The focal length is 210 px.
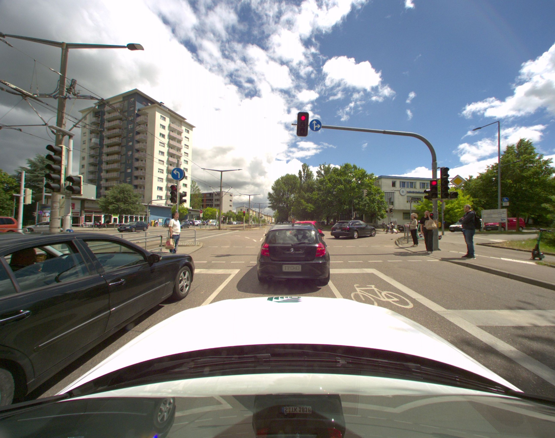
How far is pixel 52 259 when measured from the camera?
230 centimetres

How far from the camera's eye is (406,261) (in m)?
7.28

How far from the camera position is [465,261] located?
6651mm

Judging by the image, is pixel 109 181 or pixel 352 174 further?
pixel 109 181

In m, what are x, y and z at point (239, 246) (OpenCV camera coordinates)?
(-2.37, 1.61, 11.85)

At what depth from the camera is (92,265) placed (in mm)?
2335

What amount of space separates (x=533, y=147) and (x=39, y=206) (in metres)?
74.8

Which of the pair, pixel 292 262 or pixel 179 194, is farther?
pixel 179 194

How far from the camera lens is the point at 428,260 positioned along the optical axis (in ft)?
23.7

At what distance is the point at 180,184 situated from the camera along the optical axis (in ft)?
233

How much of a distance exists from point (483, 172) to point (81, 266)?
2839 cm

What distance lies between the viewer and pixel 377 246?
1126 centimetres

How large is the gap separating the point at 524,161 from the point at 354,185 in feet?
61.5

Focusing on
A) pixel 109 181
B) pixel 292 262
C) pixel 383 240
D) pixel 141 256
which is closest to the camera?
pixel 141 256

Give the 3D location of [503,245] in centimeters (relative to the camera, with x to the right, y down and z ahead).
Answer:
(1347, 167, 1259)

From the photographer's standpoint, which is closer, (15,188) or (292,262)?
(292,262)

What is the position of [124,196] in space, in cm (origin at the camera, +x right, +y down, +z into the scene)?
(-3208, -436, 4233)

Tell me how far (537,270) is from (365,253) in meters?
4.66

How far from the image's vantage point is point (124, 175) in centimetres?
6424

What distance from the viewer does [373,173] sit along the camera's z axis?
3717 centimetres

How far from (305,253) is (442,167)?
8502mm

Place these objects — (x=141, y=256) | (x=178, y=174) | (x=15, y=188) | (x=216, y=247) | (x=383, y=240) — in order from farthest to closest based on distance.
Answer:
(x=15, y=188) → (x=383, y=240) → (x=216, y=247) → (x=178, y=174) → (x=141, y=256)

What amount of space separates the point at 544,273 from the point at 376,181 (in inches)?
1646
